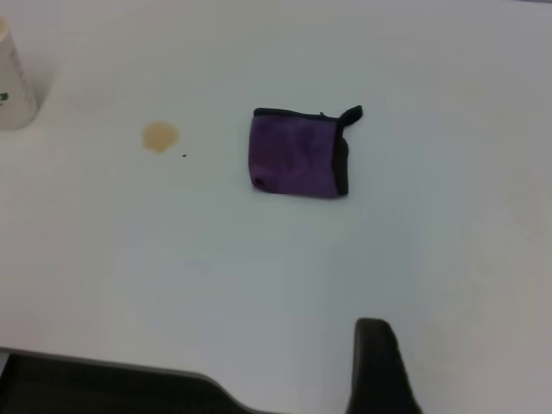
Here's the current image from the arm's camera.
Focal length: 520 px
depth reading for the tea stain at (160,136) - 61.6 cm
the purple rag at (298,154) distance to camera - 57.3 cm
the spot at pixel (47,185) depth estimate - 58.3 cm
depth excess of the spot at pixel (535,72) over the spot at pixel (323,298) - 15.0 cm
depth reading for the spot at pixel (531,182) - 57.4 cm
